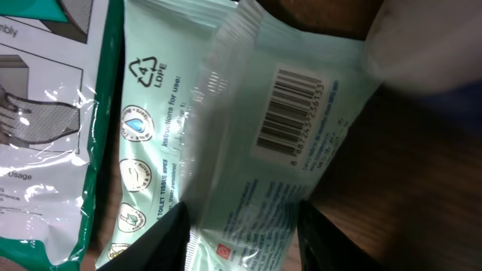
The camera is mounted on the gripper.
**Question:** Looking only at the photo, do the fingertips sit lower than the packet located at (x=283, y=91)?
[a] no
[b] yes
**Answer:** b

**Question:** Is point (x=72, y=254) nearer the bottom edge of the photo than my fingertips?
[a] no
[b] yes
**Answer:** b

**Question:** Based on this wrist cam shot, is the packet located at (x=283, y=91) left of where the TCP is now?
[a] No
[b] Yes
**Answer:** a

